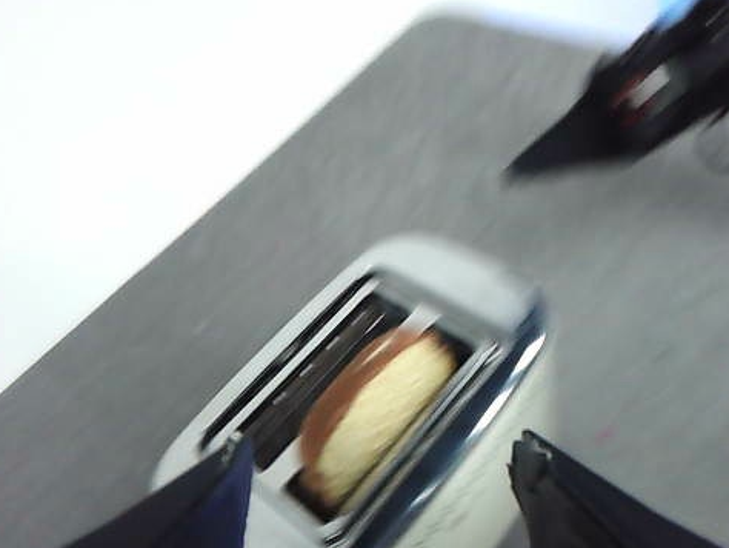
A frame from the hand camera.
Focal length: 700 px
how far to the toaster near column 388, row 453 from the fingertips
Answer in a sentence. Distance from the claw tips to the toaster near column 388, row 453 is estimated at 26.7 cm.
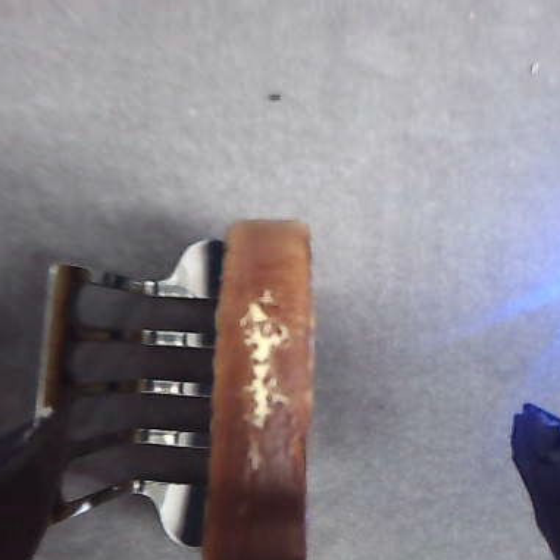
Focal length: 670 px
how far to the crust near column 260, row 428 from the fingertips
Answer in a sentence. Distance from the claw tips to the crust near column 260, row 428 is estimated at 1.8 cm.
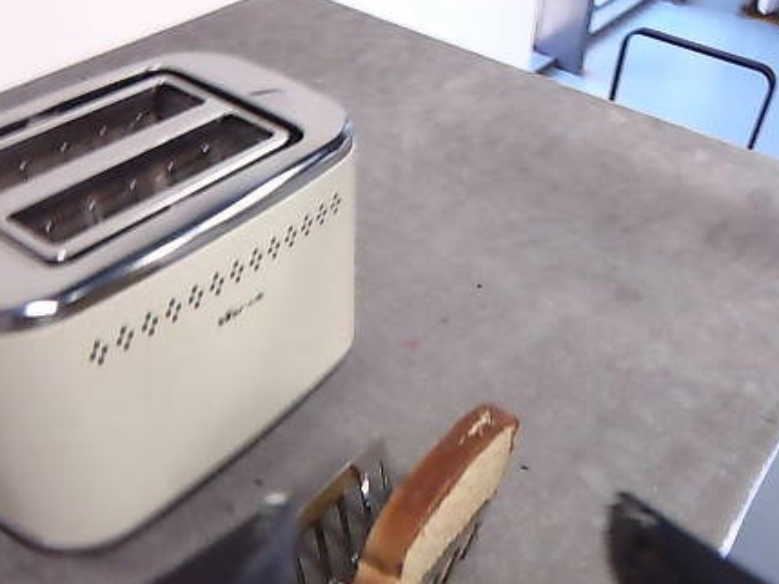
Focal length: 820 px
how far to the toaster near column 117, row 283 from the fingertips
Answer in a sentence. Distance from the claw tips to the toaster near column 117, row 283 is estimated at 27.2 cm.
